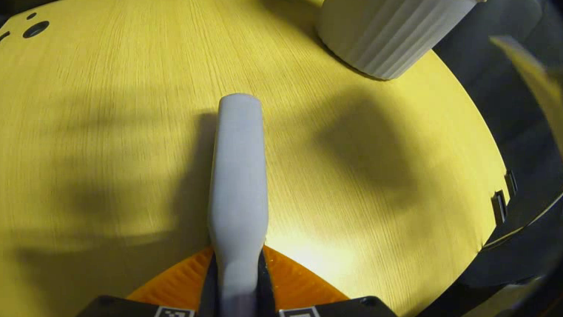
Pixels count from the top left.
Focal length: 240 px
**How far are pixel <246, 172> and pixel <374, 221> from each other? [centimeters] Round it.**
around 15 cm

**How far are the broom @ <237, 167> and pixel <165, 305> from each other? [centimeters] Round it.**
around 10 cm

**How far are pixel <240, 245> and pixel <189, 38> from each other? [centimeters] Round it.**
around 25 cm

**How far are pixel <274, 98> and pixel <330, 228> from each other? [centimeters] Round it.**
around 15 cm

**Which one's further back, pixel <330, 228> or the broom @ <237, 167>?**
pixel <330, 228>

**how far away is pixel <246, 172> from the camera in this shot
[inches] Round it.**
around 5 in

